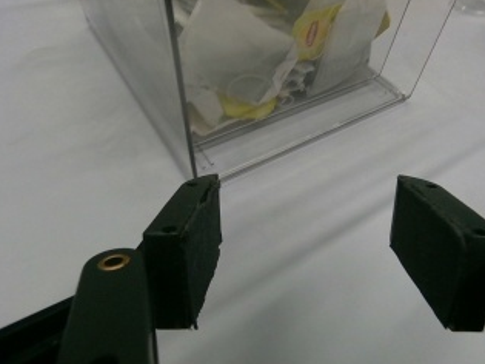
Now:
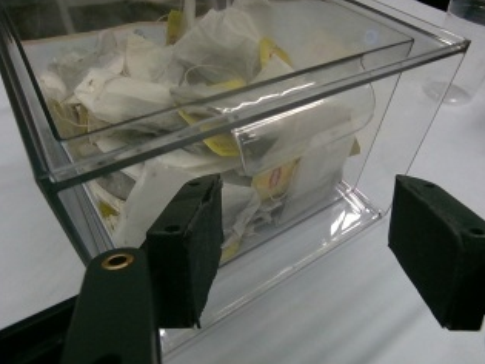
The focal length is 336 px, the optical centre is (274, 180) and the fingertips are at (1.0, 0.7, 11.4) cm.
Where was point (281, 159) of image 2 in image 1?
[319, 11]
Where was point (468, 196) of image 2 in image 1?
out of view
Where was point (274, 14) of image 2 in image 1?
out of view
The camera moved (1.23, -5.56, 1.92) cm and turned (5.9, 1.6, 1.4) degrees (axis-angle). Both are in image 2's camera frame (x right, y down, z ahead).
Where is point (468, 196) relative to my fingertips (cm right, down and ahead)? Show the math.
Same point in image 1: out of view, so can't triangulate
Estimated depth ≈ 23.4 cm
Right of the camera ≈ 13.7 cm
Down from the camera ≈ 1.1 cm
Offset = (right, down, depth) - fingertips = (13.7, 1.1, 23.4) - (1.0, 0.7, 11.4) = (12.7, 0.4, 12.0) cm
Is that point where the fingertips would close? no
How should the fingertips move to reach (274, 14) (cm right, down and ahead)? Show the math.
Same point in image 1: out of view, so can't triangulate
Estimated depth ≈ 21.6 cm
Right of the camera = (x - centre x) · depth / focal length = (274 - 274) · 21.6 / 336 = 0.0 cm
Down from the camera = (y - centre y) · depth / focal length = (14 - 180) · 21.6 / 336 = -10.7 cm
Offset = (right, down, depth) - fingertips = (0.0, -10.7, 21.6) - (1.0, 0.7, 11.4) = (-1.0, -11.4, 10.2) cm
Is that point where the fingertips would close? no
